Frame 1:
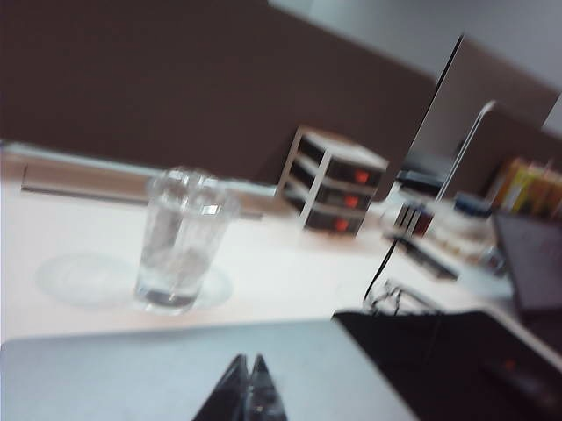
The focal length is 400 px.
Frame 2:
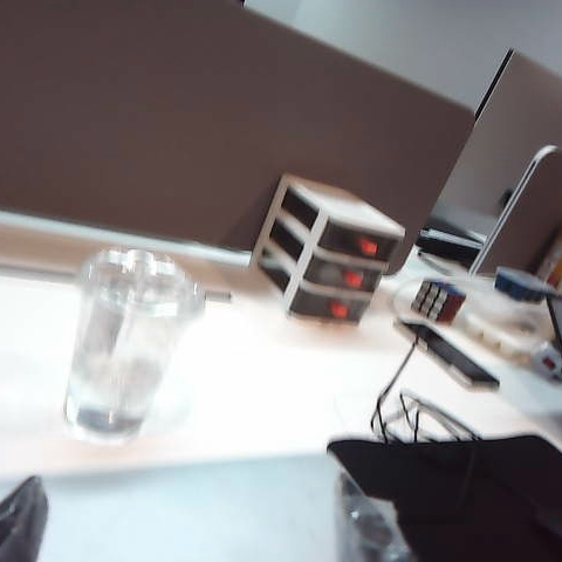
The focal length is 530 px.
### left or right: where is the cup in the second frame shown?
left

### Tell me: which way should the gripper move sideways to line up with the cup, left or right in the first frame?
left

